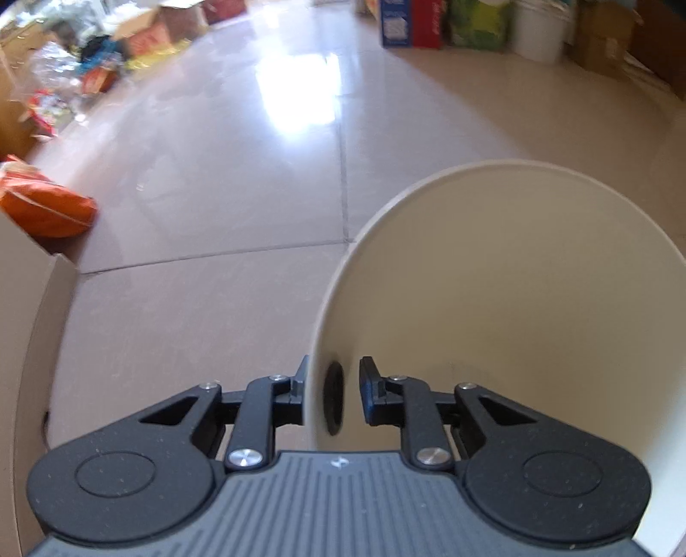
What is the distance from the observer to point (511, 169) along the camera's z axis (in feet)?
0.533

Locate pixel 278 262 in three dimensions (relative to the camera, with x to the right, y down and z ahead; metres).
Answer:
(-0.095, -0.040, 0.482)

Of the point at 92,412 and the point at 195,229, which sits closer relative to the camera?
the point at 92,412

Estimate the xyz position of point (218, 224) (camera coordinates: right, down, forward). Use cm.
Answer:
(-21.8, -11.6, 53.6)

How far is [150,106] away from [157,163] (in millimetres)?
480

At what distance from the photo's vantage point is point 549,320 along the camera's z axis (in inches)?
8.06

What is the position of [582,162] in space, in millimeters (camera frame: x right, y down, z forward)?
(551, -289, 534)

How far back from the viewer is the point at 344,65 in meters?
0.807

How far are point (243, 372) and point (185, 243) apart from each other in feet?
0.893

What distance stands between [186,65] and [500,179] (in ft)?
5.072

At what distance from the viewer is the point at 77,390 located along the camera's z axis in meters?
0.409

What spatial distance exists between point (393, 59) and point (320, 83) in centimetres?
27.3

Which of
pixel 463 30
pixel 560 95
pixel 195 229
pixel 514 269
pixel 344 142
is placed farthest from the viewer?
pixel 463 30

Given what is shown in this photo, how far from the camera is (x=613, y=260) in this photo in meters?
0.158

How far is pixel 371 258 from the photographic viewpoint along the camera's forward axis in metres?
0.156

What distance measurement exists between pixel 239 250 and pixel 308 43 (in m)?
0.989

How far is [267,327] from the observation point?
43.4 cm

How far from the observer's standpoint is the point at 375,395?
0.328 ft

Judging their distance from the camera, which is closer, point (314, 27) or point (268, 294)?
point (268, 294)

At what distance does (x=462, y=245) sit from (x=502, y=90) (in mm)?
820

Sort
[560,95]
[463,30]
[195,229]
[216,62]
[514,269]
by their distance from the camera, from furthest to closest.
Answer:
[216,62]
[463,30]
[560,95]
[195,229]
[514,269]

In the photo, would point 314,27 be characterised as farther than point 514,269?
Yes

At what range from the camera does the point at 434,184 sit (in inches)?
6.48
